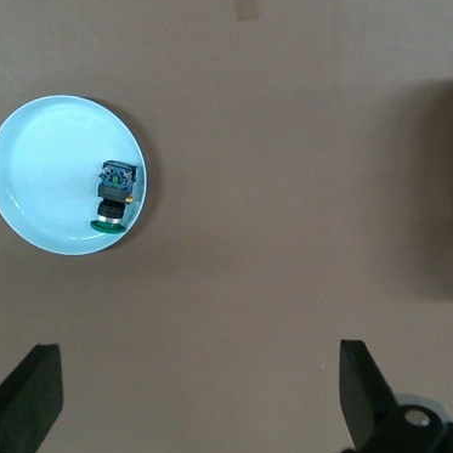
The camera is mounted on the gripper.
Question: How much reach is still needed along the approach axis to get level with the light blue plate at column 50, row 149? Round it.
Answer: approximately 39 centimetres

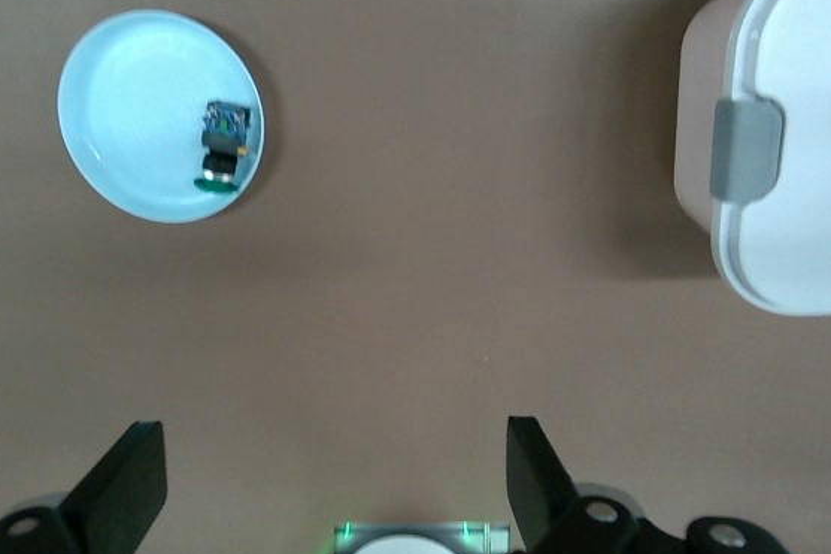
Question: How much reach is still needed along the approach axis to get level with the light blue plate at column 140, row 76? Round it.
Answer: approximately 36 centimetres

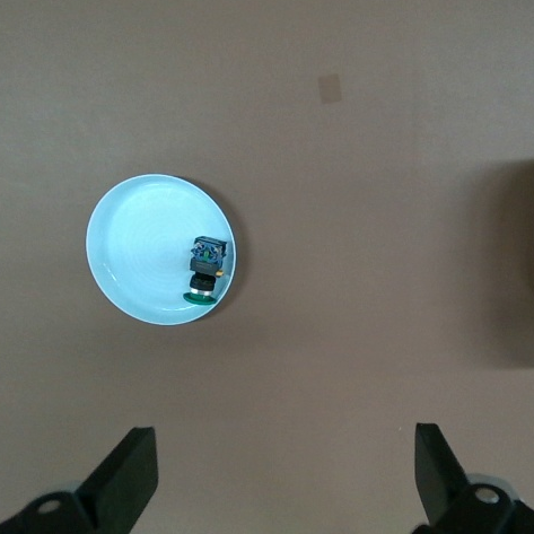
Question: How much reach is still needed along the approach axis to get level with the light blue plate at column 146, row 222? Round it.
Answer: approximately 38 centimetres

